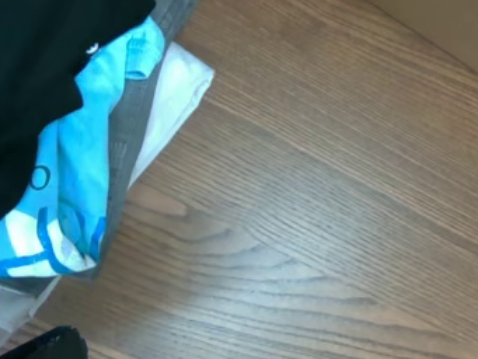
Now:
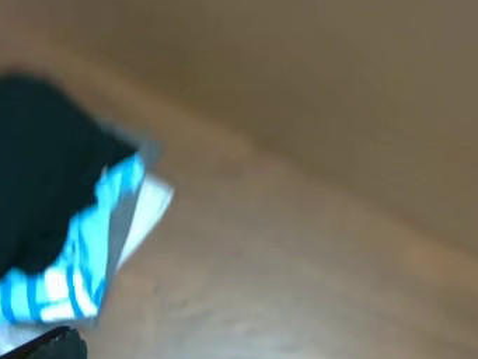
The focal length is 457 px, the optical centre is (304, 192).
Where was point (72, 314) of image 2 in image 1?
[52, 272]
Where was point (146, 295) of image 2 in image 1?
[174, 221]
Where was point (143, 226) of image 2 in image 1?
[168, 125]
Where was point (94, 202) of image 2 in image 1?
[80, 102]
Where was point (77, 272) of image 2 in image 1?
[54, 217]
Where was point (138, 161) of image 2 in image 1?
[153, 28]
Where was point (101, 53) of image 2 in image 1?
out of view
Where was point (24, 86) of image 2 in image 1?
out of view
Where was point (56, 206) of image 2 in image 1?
[1, 116]
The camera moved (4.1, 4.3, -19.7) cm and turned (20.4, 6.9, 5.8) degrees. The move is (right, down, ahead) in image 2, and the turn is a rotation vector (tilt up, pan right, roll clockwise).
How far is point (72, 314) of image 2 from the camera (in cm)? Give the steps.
Same point in image 1: (52, 272)
Lens distortion: small
Corrected for the turn = (52, 272) rotated by (-20.4, -6.9, -5.8) degrees = (-54, 513)
Disparity in y = 513 - 314 = 199 px
Pixels from centre = 513 - 192 = 321 px
Depth = (focal length × move down - pixels from centre × move ahead) / disparity = (457 × 4.3 - 321 × (-19.7)) / 199 = (1965.1 - (-6323.7)) / 199 = 8288.8 / 199 = 41.7 cm
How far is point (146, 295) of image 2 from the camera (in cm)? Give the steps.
Same point in image 1: (174, 221)
Lens distortion: small
Corrected for the turn = (174, 221) rotated by (-20.4, -6.9, -5.8) degrees = (108, 420)
Disparity in y = 420 - 295 = 125 px
Pixels from centre = 420 - 192 = 228 px
Depth = (focal length × move down - pixels from centre × move ahead) / disparity = (457 × 4.3 - 228 × (-19.7)) / 125 = (1965.1 - (-4491.6)) / 125 = 6456.7 / 125 = 51.7 cm
